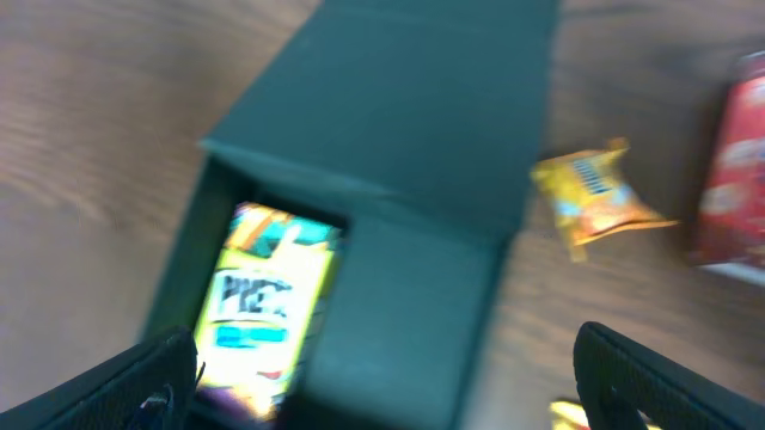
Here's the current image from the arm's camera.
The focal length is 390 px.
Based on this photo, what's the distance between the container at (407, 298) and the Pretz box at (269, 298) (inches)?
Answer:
3.8 in
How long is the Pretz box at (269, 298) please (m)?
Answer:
0.127 m
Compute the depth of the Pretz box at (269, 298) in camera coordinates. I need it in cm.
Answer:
26.7 cm
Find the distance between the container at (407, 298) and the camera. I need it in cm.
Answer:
28.5 cm
